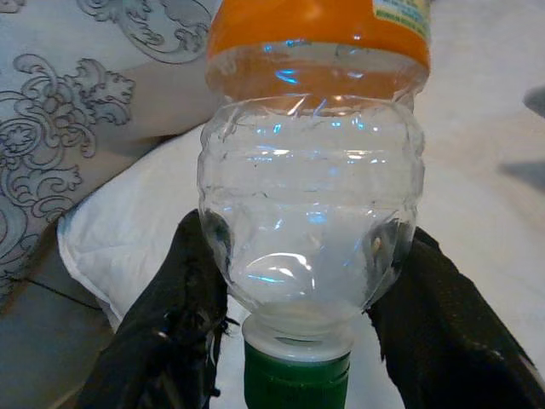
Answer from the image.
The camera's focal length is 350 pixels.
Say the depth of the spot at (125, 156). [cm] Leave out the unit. 38.1
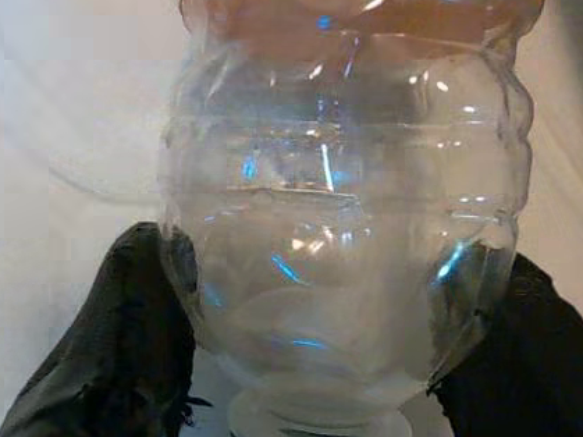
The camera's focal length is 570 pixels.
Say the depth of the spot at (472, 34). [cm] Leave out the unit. 7.2
